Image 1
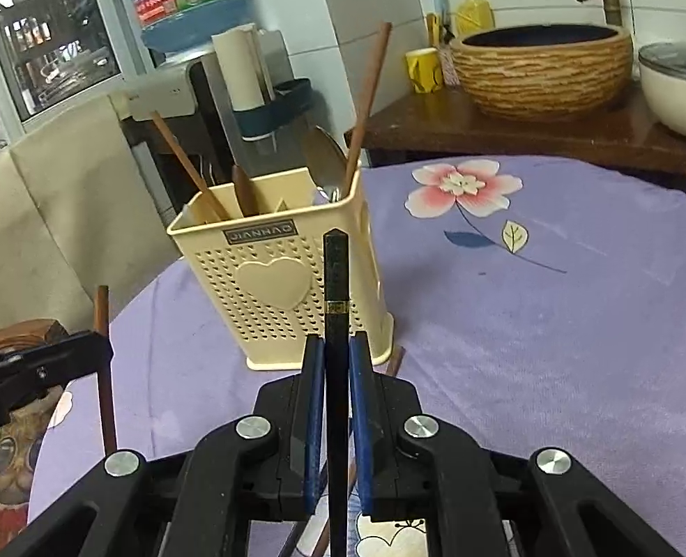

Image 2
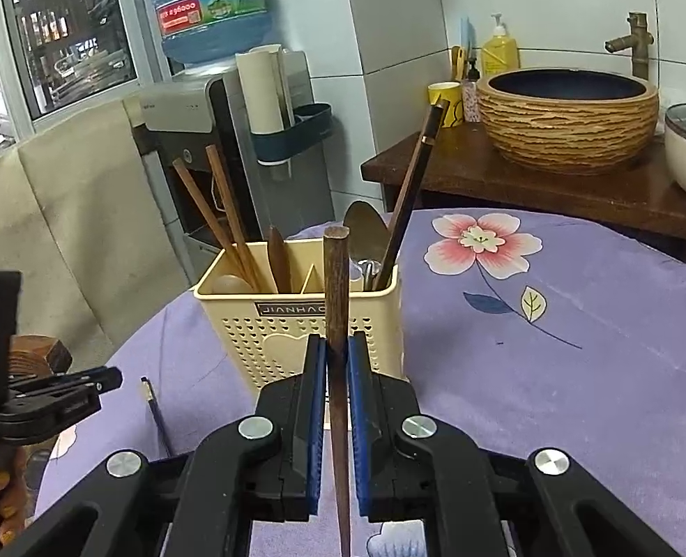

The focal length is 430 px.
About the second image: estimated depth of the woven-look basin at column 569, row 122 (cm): 58.9
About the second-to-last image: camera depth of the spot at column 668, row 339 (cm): 26.5
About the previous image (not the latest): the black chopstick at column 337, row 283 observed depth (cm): 11.3
